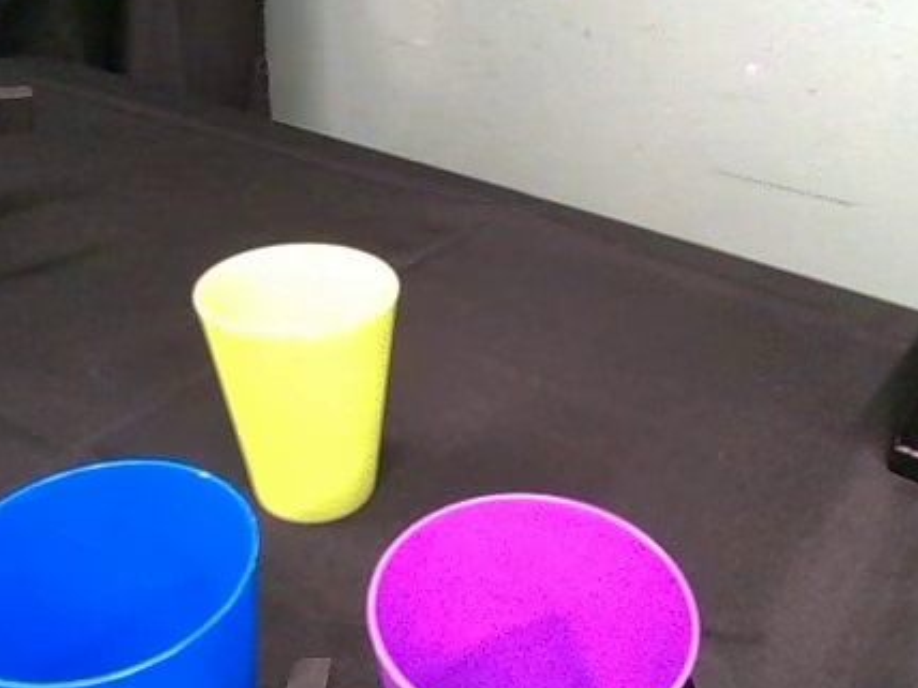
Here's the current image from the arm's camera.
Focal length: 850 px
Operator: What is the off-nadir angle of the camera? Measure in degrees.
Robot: 59 deg
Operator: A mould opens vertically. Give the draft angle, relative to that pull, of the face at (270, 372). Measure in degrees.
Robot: 7 deg
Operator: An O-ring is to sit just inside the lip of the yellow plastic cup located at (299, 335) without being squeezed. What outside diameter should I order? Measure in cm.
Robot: 6 centimeters
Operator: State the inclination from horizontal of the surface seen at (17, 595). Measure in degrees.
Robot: 84 deg
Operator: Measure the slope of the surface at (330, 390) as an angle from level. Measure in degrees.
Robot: 82 deg
